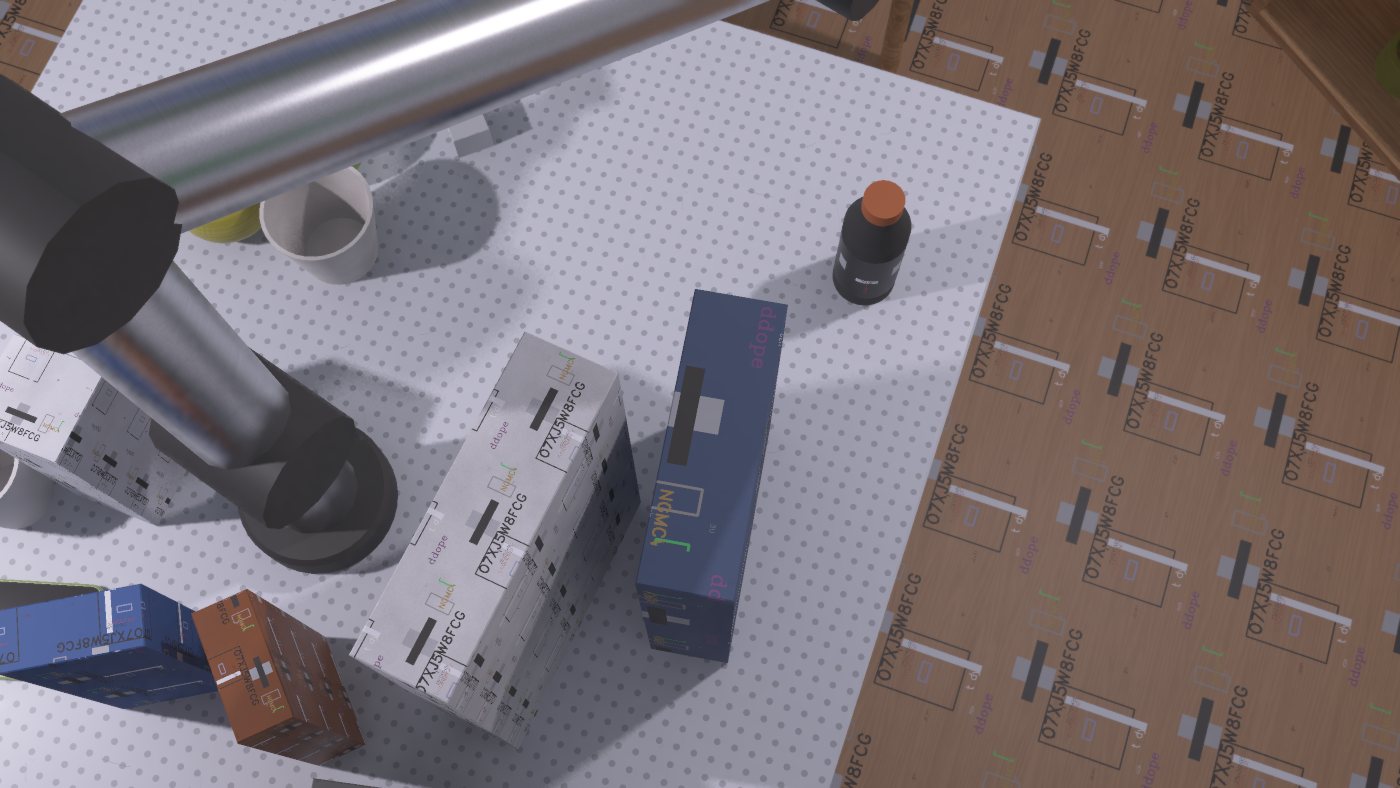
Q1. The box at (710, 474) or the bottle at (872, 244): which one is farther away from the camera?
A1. For the box at (710, 474) versus the bottle at (872, 244), the deeper object is the bottle.

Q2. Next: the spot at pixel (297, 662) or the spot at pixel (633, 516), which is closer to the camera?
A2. Looking at the spot at pixel (297, 662) and the spot at pixel (633, 516), the camera sits closer to the spot at pixel (297, 662).

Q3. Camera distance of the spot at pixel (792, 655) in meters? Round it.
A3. Measured from the camera, the spot at pixel (792, 655) is 1.06 metres away.

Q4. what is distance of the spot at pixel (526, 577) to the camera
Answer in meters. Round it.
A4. From where the picture was taken, the spot at pixel (526, 577) is about 0.81 metres away.

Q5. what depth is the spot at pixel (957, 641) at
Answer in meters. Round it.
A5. The spot at pixel (957, 641) has a depth from the camera of 1.81 metres.

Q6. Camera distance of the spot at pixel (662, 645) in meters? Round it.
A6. The z-distance from the camera to the spot at pixel (662, 645) is 1.03 metres.

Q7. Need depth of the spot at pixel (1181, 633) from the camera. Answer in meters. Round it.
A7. The spot at pixel (1181, 633) appears at a camera distance of 1.81 metres.

